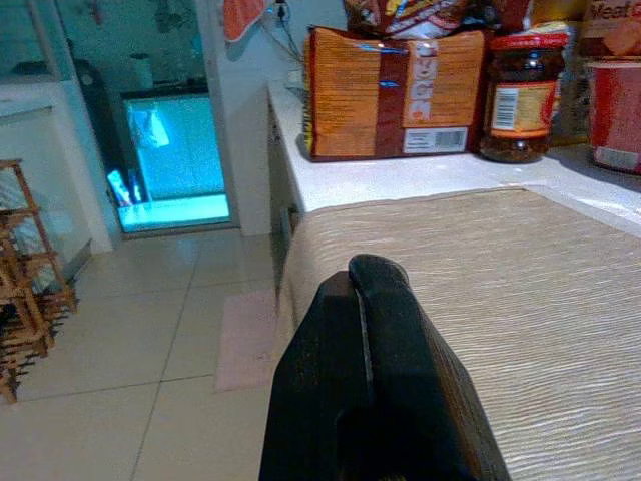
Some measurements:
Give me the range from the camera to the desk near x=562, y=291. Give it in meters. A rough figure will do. 0.18 meters
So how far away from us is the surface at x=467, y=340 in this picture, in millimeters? 155 millimeters
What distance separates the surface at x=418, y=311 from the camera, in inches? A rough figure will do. 3 inches
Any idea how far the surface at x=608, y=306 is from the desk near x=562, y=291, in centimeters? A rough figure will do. 2 centimeters
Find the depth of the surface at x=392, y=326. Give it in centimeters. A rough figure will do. 7 centimeters
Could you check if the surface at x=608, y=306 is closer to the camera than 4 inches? no
